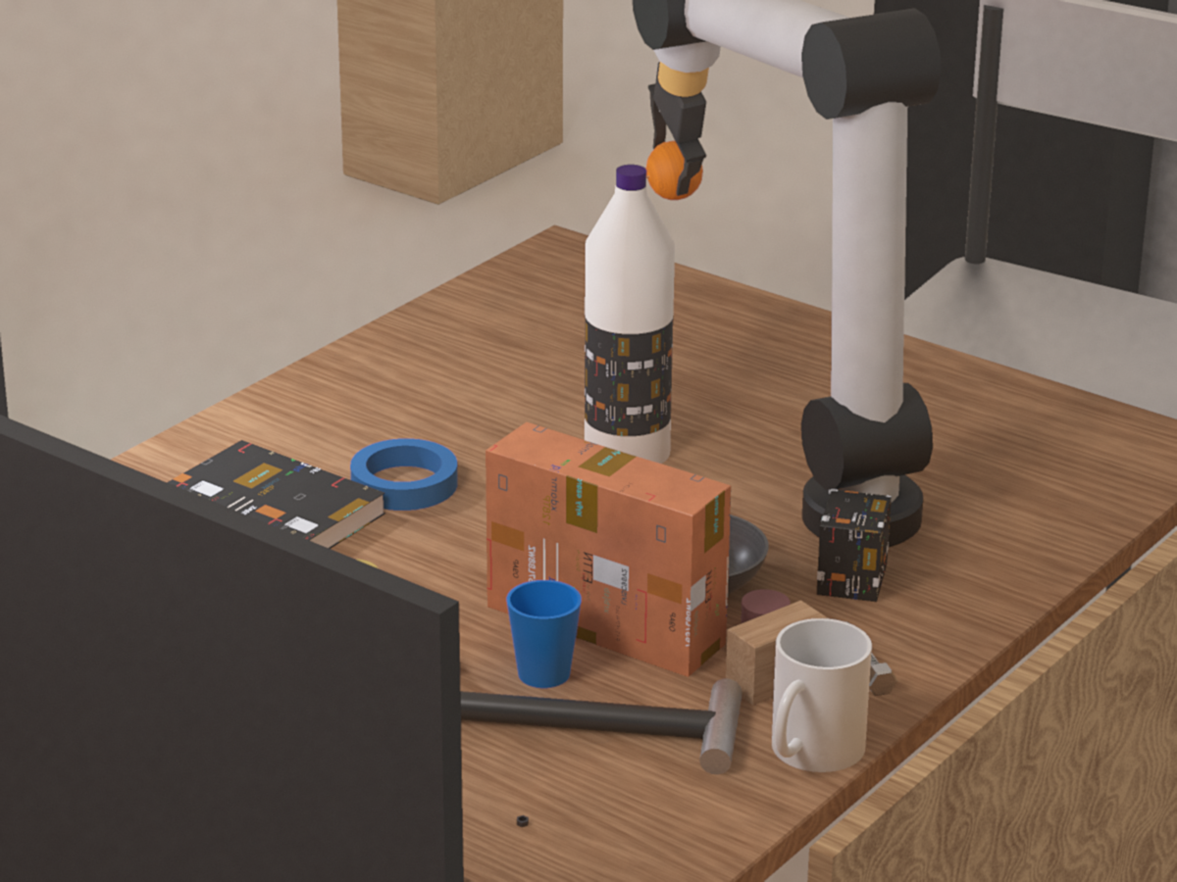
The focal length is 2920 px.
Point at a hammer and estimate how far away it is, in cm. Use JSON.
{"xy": [622, 718], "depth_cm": 252.1}
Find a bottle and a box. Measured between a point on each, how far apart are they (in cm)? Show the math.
Bottle: at (630, 323), depth ≈ 287.6 cm
Box: at (612, 543), depth ≈ 260.1 cm
Gap across the image ≈ 20.8 cm
Depth gap = 287.6 - 260.1 = 27.5 cm
Distance = √(gap across the image² + depth gap²) = √(20.8² + 27.5²) = 34.5 cm
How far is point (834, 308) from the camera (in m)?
2.759
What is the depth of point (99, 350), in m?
4.721
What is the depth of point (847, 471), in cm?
277.6
